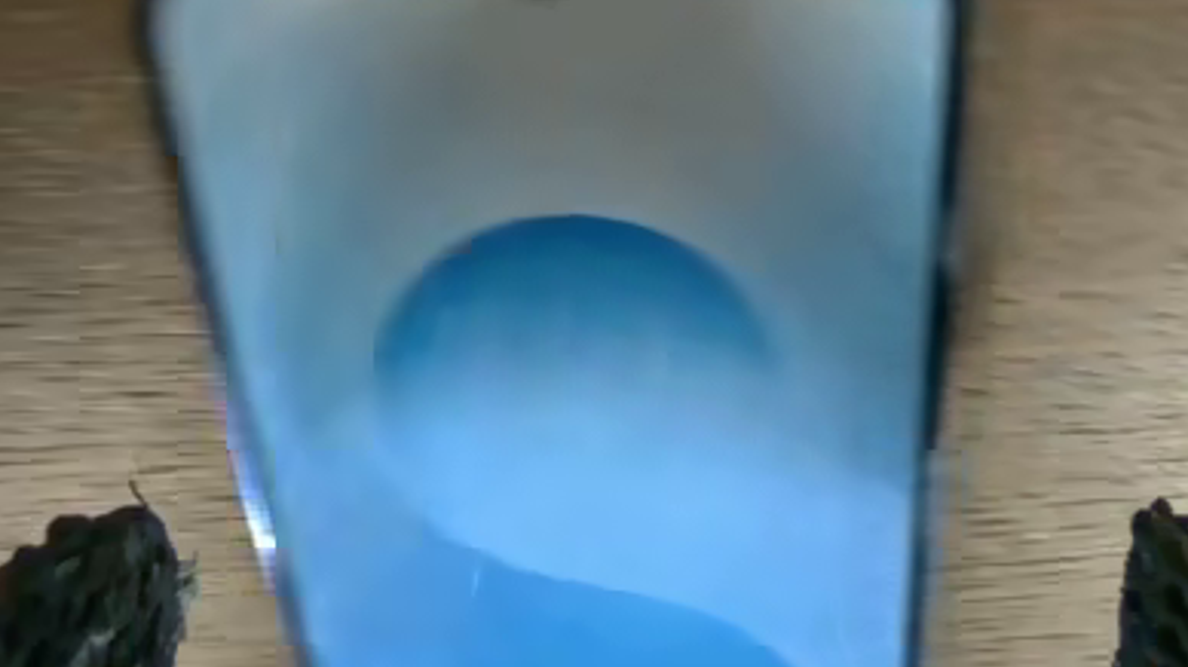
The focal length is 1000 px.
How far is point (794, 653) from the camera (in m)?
0.121
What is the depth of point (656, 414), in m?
0.108
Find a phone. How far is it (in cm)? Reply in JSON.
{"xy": [561, 142], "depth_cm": 9.8}
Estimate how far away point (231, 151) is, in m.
0.099
